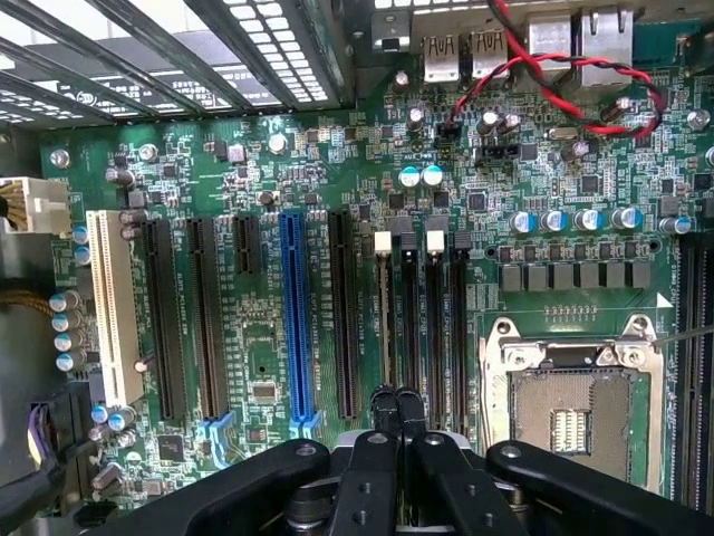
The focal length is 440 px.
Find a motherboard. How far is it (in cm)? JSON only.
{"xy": [259, 268], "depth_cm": 19.2}
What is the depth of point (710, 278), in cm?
17.6
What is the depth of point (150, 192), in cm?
19.5
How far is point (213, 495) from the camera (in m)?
0.082
